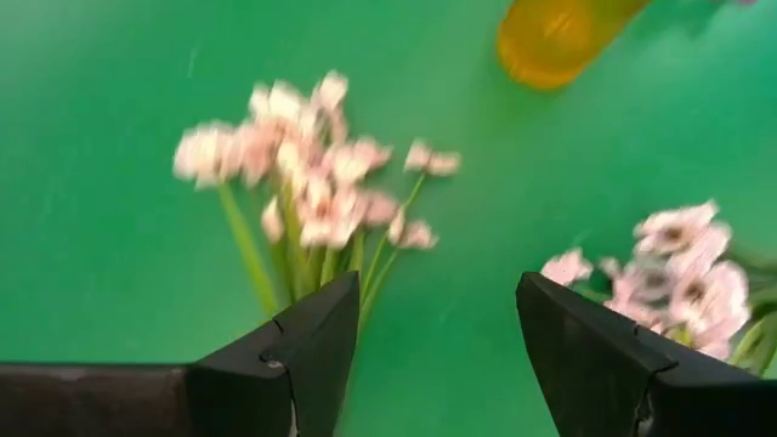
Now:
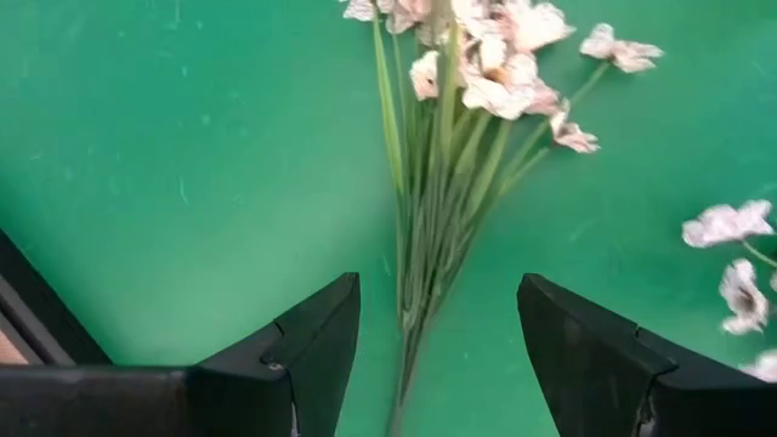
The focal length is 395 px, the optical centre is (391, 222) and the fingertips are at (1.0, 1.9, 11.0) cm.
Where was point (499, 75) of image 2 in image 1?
[328, 212]
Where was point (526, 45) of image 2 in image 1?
[345, 180]
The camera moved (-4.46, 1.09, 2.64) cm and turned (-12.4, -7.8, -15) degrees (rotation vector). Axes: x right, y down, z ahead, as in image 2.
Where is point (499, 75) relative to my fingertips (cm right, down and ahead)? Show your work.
Same point in image 1: (328, 212)
Lens distortion: small
Corrected for the turn = (328, 212) rotated by (12.4, 7.8, 15) degrees = (397, 117)
Parallax in x = 397 − 499 = -102 px
Pixels from centre = 397 − 391 = 6 px
Depth = (focal length × move right − pixels from centre × move ahead) / parallax = (395 × (-4.46) − 6 × 2.64) / (-102) = (-1761.7 − 15.84) / (-102) = -1777.54 / (-102) = 17.4 cm
Right of the camera = (x − centre x) × depth / focal length = (499 − 391) × 17.4 / 395 = 4.8 cm
Down from the camera = (y − centre y) × depth / focal length = (75 − 222) × 17.4 / 395 = -6.5 cm
From the fingertips = (right, down, depth) − fingertips = (4.8, -6.5, 17.4) − (1.0, 1.9, 11.0) = (3.8, -8.4, 6.4) cm
Between the fingers? no
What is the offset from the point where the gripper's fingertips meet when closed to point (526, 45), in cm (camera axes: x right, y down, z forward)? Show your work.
Same point in image 1: (345, 180)
Lens distortion: small
Corrected for the turn = (345, 180) rotated by (12.4, 7.8, 15) degrees = (422, 87)
Parallax in x = 422 − 526 = -104 px
Pixels from centre = 422 − 391 = 31 px
Depth = (focal length × move right − pixels from centre × move ahead) / parallax = (395 × (-4.46) − 31 × 2.64) / (-104) = (-1761.7 − 81.84) / (-104) = -1843.54 / (-104) = 17.7 cm
Right of the camera = (x − centre x) × depth / focal length = (526 − 391) × 17.7 / 395 = 6.0 cm
Down from the camera = (y − centre y) × depth / focal length = (45 − 222) × 17.7 / 395 = -7.9 cm
From the fingertips = (right, down, depth) − fingertips = (6.0, -7.9, 17.7) − (1.0, 1.9, 11.0) = (5.0, -9.8, 6.7) cm
Between the fingers? no
